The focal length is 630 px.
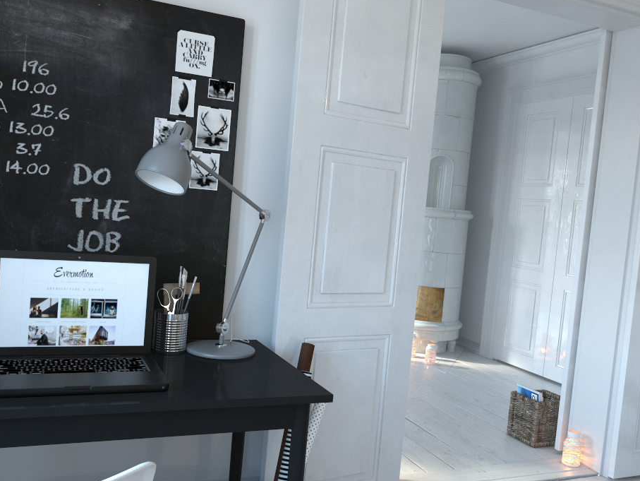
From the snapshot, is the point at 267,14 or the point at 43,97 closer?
the point at 43,97

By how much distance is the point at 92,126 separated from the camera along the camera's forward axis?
2.06 metres

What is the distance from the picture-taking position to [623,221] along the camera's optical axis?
128 inches

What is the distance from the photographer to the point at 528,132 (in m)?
5.57

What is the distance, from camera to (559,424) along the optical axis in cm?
353

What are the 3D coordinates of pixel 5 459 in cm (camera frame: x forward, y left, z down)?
(208, 106, 74)

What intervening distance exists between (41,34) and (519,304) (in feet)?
15.1

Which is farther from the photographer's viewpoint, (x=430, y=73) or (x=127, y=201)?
(x=430, y=73)

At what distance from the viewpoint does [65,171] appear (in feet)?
6.68

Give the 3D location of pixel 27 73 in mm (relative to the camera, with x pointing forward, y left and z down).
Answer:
(1965, 930, -531)

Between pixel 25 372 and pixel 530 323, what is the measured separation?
182 inches

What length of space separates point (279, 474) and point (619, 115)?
2.53 meters

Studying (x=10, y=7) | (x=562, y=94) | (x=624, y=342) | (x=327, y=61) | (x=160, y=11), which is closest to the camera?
(x=10, y=7)

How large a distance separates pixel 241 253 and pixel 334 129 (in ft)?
1.91

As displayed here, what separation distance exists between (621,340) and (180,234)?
2.34 metres

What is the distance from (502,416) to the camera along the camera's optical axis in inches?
162

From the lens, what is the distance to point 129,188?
2.12m

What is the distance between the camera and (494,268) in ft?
19.1

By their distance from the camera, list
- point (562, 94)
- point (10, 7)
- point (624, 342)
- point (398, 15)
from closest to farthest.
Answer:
point (10, 7) → point (398, 15) → point (624, 342) → point (562, 94)

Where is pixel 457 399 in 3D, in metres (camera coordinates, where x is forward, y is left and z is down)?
(4.42, -0.97, 1.12)

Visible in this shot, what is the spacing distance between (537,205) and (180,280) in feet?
13.5

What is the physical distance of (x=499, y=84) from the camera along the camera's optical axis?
19.7ft

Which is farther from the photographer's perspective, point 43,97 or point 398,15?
point 398,15
